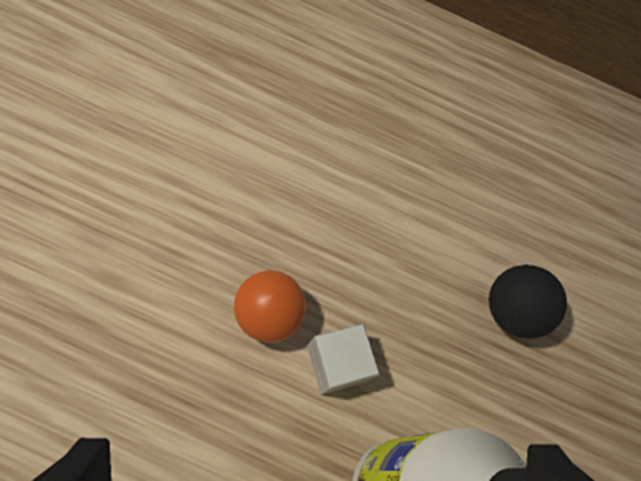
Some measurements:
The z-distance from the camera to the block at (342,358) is 0.38 metres.
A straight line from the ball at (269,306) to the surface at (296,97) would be 0.21 metres long.
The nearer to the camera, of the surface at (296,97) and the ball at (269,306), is the ball at (269,306).
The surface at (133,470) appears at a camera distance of 0.36 metres.
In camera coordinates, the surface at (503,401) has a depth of 0.43 metres.
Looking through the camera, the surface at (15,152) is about 0.43 metres away.
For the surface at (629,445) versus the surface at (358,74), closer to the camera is the surface at (629,445).
